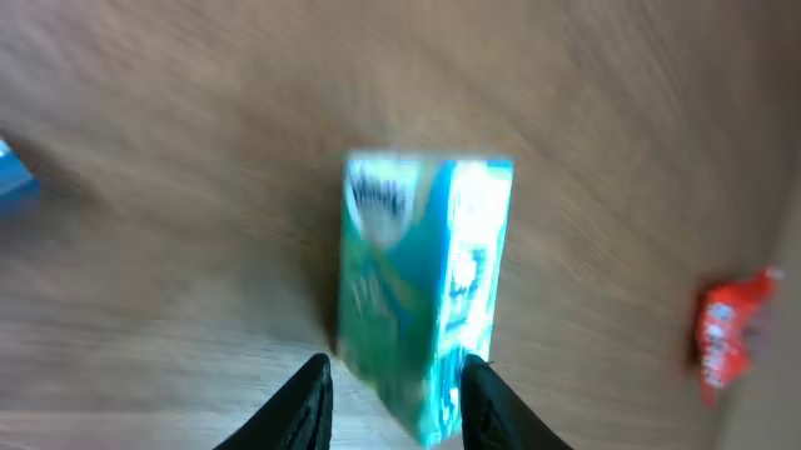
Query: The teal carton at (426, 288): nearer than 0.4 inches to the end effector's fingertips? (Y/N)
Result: N.
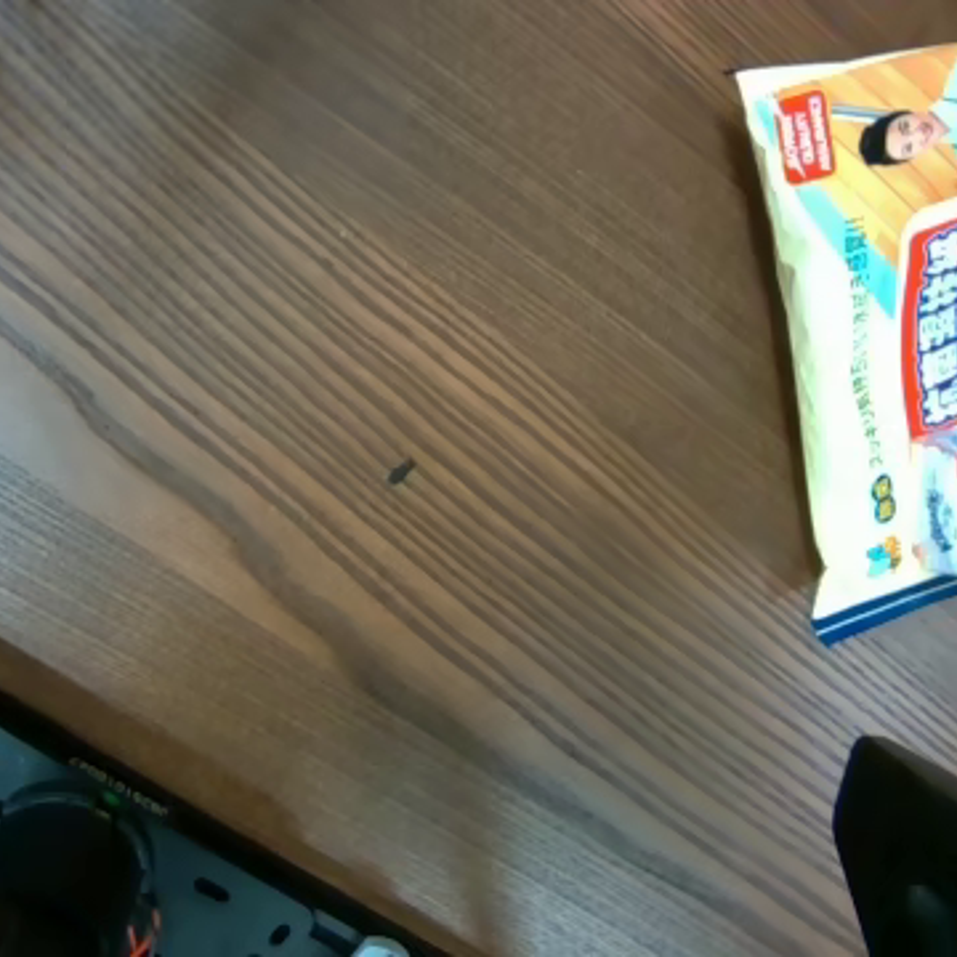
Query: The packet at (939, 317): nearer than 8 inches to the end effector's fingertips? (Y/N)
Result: N.
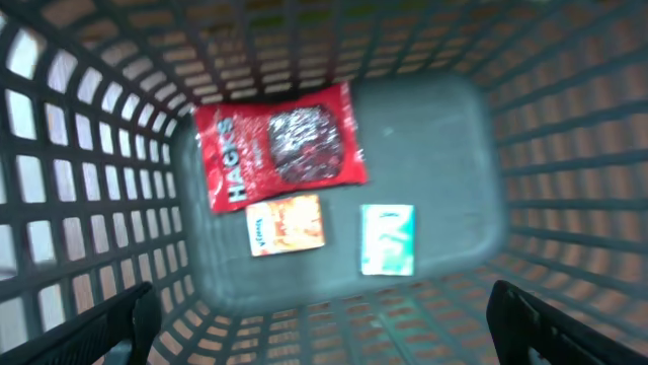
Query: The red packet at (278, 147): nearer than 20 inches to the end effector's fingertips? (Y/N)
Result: Y.
